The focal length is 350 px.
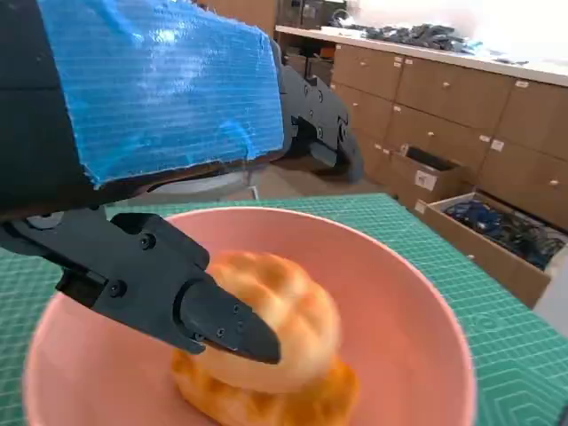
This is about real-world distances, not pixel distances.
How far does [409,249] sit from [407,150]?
69.39 inches

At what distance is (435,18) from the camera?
209.6 centimetres

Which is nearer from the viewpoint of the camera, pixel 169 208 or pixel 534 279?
pixel 169 208

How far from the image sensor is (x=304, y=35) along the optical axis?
2.843 m

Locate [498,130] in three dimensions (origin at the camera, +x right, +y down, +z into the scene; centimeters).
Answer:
(102.4, -40.1, 163.9)

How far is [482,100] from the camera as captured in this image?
5.533 ft

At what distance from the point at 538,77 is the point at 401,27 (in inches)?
39.89

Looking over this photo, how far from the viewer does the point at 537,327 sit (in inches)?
12.22

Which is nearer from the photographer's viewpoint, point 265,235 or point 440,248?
point 265,235

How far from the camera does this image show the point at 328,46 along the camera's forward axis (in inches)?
107.40

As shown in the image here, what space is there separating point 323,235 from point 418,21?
2.442 metres

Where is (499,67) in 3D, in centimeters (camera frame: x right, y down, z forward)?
(100.8, -69.1, 160.5)

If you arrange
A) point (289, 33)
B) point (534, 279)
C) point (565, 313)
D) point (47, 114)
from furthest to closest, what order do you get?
point (289, 33), point (534, 279), point (565, 313), point (47, 114)

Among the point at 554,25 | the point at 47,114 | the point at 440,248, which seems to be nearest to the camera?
the point at 47,114

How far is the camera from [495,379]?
0.256 m

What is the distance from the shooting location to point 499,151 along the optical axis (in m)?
1.645

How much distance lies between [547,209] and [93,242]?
1873mm

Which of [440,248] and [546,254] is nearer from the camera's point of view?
[440,248]

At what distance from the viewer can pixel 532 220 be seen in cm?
154.8

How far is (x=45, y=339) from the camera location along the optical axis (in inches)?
5.59

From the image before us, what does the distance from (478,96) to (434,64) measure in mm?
327

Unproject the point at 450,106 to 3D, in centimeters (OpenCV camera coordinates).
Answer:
(88.3, -57.6, 182.2)
